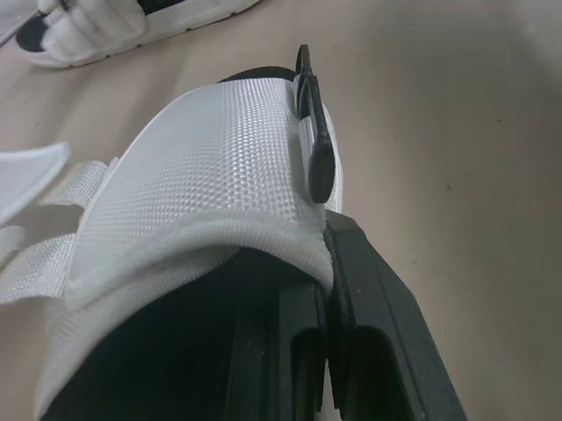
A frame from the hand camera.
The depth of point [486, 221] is 0.125 meters.
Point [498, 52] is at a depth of 0.180 meters.
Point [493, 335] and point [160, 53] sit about 0.300 meters from each other.
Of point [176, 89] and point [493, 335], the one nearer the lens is point [493, 335].
